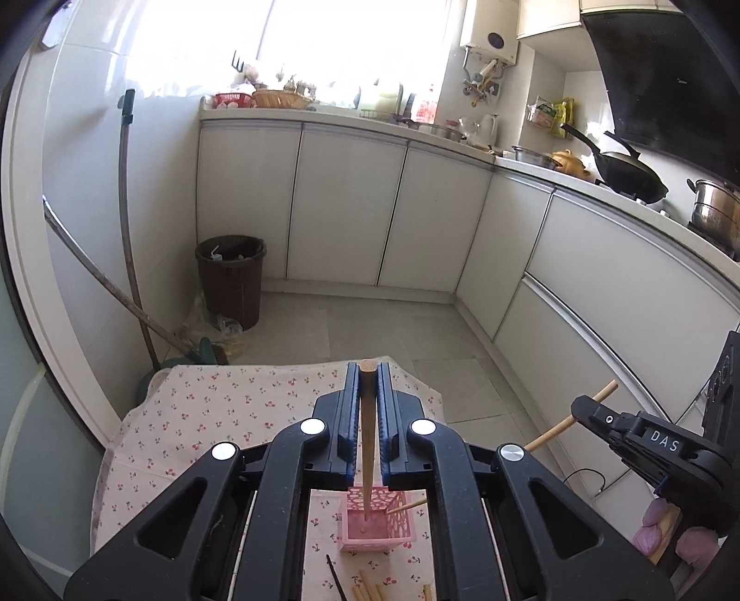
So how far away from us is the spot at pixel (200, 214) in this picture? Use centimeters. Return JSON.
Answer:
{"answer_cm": 95.2}
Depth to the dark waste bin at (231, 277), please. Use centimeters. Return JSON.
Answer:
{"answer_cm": 83.3}
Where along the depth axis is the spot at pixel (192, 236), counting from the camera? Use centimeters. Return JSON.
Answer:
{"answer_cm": 94.6}
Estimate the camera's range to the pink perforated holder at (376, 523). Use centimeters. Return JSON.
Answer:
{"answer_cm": 29.6}
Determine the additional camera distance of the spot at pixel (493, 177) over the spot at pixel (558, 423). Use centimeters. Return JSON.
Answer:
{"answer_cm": 38.5}
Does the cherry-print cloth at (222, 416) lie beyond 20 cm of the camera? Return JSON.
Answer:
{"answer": true}
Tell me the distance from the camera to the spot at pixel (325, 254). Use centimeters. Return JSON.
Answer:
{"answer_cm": 115.6}
